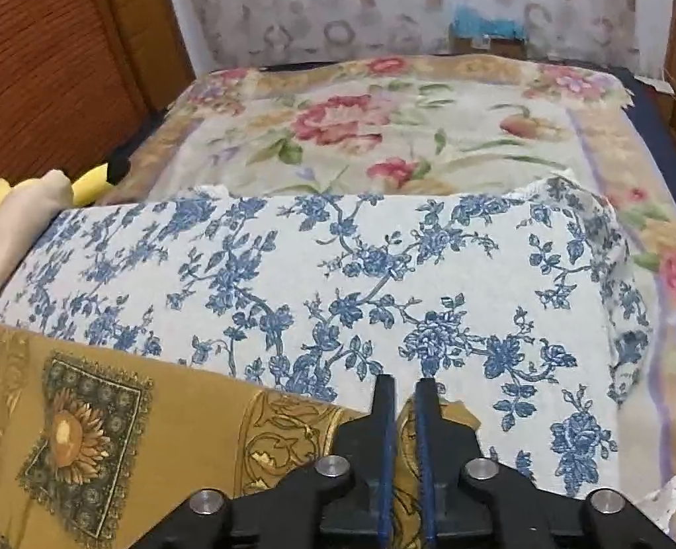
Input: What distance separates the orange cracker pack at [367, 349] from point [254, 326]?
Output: orange cracker pack not visible
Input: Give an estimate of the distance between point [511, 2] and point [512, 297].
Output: 71.0 in
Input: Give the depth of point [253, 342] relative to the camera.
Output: 8.4 in
